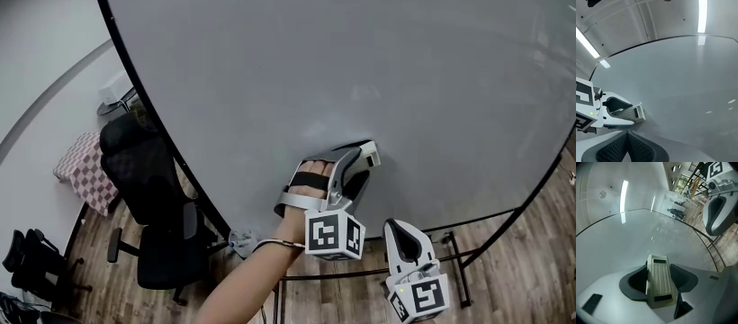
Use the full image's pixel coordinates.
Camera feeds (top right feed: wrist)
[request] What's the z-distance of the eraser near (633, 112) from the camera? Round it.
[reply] around 7 inches
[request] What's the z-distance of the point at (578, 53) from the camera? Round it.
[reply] around 62 inches
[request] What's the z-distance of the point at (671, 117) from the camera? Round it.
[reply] around 9 inches
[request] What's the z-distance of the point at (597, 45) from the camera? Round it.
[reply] around 74 inches
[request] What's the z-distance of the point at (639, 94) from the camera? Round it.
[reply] around 11 inches
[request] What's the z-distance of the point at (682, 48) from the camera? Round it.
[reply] around 17 inches
